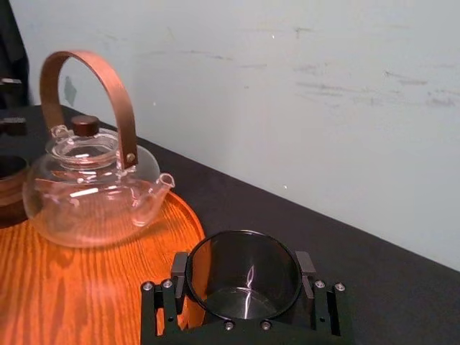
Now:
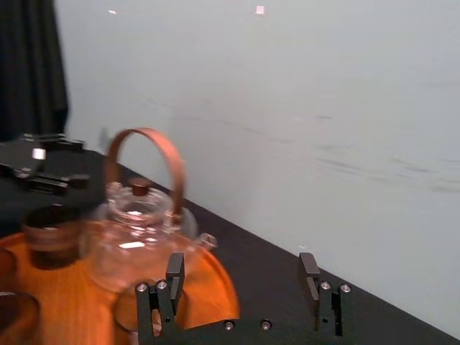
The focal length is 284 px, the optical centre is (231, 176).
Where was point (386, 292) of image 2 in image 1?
[376, 227]
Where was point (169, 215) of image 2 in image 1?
[121, 155]
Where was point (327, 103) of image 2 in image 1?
[307, 11]
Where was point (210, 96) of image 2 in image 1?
[173, 22]
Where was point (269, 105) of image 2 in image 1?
[239, 23]
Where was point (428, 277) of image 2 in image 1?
[422, 207]
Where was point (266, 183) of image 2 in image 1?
[243, 119]
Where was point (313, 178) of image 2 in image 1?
[293, 107]
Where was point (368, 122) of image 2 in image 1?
[356, 29]
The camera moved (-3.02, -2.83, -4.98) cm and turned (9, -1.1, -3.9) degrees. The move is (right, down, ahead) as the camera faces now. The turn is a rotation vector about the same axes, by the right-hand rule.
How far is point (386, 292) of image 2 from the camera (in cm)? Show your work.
Match in image 1: (376, 227)
Lens distortion: small
With the camera's turn undone = (376, 227) rotated by (-9, 1.1, 3.9) degrees = (384, 286)
Parallax in y = 286 - 292 = -6 px, too small to triangulate
Depth ~ 38.6 cm
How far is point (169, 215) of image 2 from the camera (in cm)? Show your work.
Match in image 1: (121, 155)
Lens distortion: small
With the camera's turn undone = (121, 155) rotated by (-9, 1.1, 3.9) degrees = (128, 192)
Parallax in x = 128 - 169 = -41 px
Pixels from centre = 128 - 231 = -103 px
Depth = (focal length * move right - pixels from centre * move ahead) / parallax = (284 * (-3.02) - (-103) * (-4.98)) / (-41) = (-857.68 - 512.94) / (-41) = -1370.62 / (-41) = 33.4 cm
